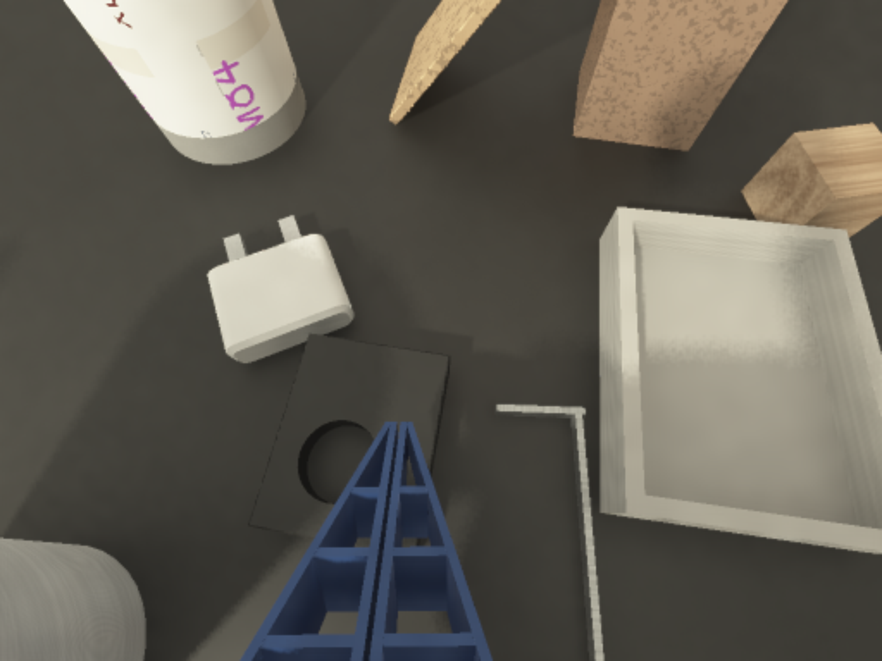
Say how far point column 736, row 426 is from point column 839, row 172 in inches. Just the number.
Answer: 3.8
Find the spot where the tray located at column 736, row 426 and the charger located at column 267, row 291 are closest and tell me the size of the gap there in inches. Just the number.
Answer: 3.6
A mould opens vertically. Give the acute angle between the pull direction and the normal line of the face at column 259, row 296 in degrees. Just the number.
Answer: 0
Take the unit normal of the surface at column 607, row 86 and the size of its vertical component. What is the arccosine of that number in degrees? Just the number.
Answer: 90
